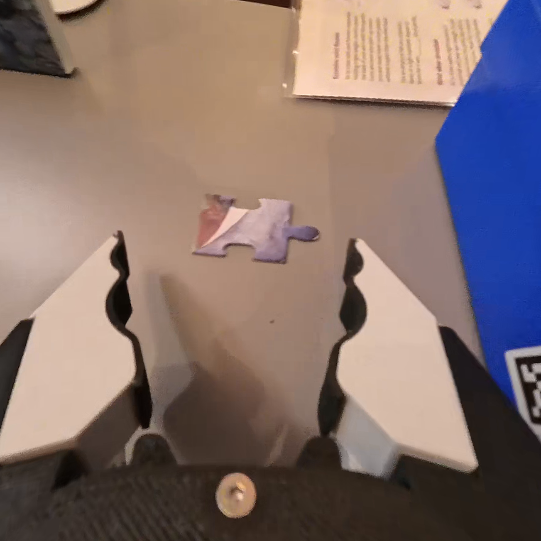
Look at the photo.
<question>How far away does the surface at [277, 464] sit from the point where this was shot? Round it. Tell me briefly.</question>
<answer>Estimated at 0.14 meters.</answer>
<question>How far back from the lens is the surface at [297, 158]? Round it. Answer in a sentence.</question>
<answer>The camera is 0.19 meters from the surface at [297, 158].</answer>
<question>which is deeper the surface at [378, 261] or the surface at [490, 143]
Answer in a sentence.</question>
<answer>The surface at [490, 143], it's more distant.</answer>
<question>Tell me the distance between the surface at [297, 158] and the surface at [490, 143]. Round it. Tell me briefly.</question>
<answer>Best guess: 0.09 meters.</answer>
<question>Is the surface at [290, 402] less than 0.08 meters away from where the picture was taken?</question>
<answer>No</answer>
